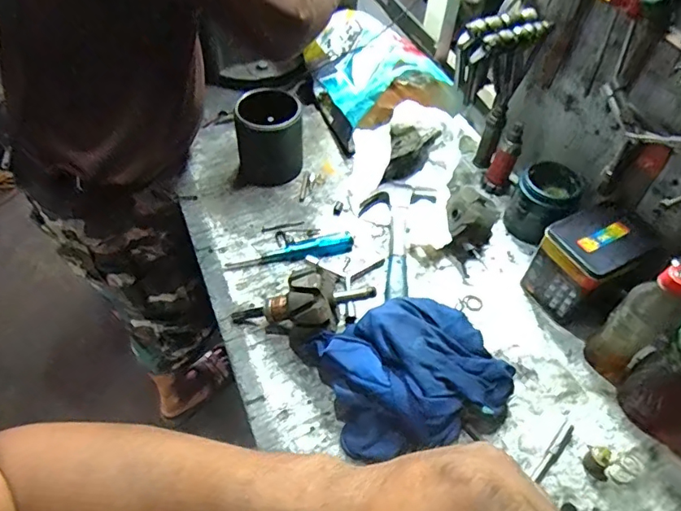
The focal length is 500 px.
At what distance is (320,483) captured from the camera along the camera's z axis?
0.263 m

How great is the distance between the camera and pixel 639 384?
0.630 m

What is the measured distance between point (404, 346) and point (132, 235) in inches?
20.86

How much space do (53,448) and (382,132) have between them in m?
0.732

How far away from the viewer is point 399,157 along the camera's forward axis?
84.1cm

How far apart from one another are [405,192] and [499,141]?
189mm

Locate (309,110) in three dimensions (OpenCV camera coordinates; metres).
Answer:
(-0.064, -0.300, 1.039)

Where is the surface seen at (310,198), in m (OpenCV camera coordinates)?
(-0.053, -0.098, 0.874)

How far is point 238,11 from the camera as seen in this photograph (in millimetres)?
998

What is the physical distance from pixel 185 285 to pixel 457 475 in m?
0.892

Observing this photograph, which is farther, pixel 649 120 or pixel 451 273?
pixel 451 273

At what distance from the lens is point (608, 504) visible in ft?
1.917

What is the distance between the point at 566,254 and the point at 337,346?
32.6 cm

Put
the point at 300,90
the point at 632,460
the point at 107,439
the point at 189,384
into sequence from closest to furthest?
the point at 107,439 → the point at 632,460 → the point at 300,90 → the point at 189,384

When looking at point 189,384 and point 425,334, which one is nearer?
point 425,334

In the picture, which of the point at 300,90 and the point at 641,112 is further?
the point at 300,90

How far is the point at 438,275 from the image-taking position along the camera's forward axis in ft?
2.564

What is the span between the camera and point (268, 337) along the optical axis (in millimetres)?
697

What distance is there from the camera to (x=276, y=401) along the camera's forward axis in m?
0.640

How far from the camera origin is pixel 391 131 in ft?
2.967

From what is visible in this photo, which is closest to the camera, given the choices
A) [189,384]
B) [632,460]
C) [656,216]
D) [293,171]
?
[632,460]

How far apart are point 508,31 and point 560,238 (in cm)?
30.6

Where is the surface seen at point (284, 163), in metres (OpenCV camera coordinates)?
(-0.100, -0.164, 0.891)
